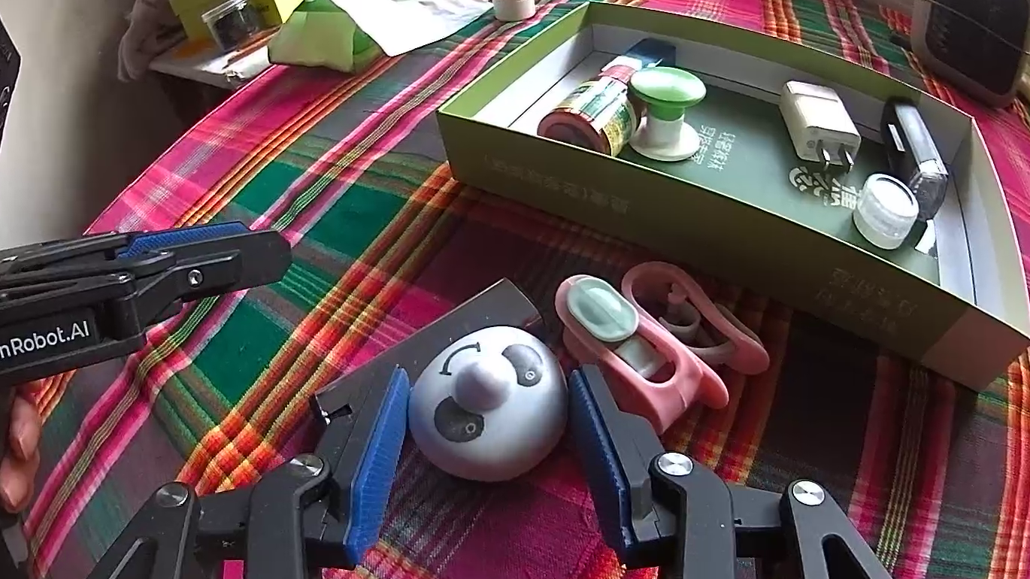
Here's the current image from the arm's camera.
If the white wall charger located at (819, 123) were pushed straight away from the panda ball, which way would it move from the camera's view, right or left?
right
If something were placed exactly halfway between the white wall charger and the panda ball, would it appear to the left of the white wall charger?
yes
